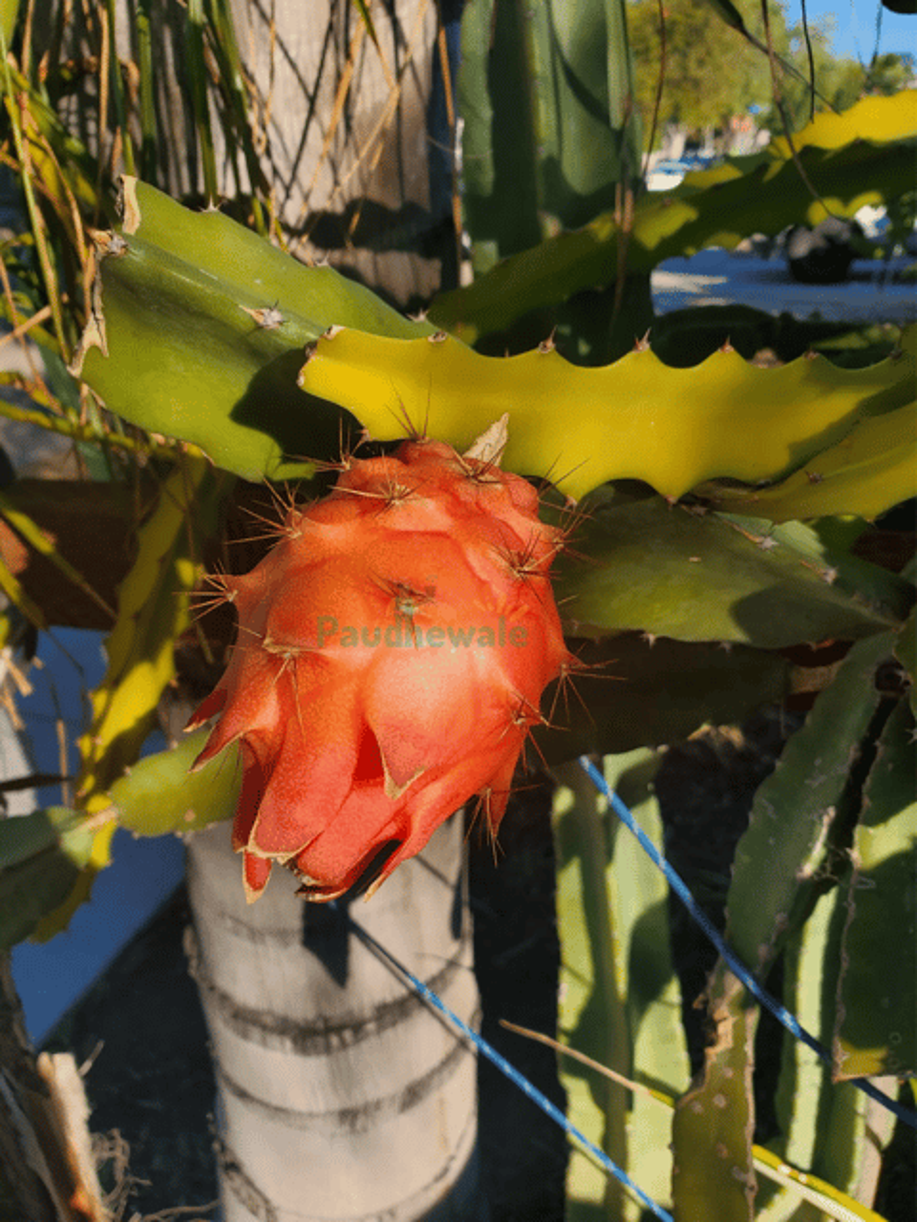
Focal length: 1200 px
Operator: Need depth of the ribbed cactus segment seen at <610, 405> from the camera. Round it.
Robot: In camera coordinates, the ribbed cactus segment seen at <610, 405> has a depth of 33 centimeters.
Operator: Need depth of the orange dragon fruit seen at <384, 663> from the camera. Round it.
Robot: In camera coordinates, the orange dragon fruit seen at <384, 663> has a depth of 26 centimeters.
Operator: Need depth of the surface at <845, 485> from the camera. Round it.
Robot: In camera coordinates, the surface at <845, 485> has a depth of 34 centimeters.
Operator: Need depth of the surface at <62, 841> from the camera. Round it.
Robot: In camera coordinates, the surface at <62, 841> has a depth of 41 centimeters.
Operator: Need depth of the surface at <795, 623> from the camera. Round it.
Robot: In camera coordinates, the surface at <795, 623> has a depth of 36 centimeters.
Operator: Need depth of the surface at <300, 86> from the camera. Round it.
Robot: In camera coordinates, the surface at <300, 86> has a depth of 40 centimeters.
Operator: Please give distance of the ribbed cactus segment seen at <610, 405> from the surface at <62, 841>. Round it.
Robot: Measured in 3D, the distance from the ribbed cactus segment seen at <610, 405> to the surface at <62, 841> is 23 centimeters.
